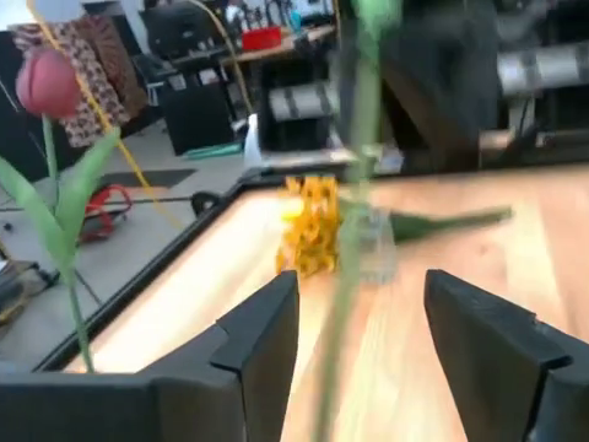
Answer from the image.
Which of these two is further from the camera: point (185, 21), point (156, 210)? point (185, 21)
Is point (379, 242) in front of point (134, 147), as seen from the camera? yes
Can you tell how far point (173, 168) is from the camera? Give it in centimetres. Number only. 439
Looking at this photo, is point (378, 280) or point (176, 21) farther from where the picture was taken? point (176, 21)
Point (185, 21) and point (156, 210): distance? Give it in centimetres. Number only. 217
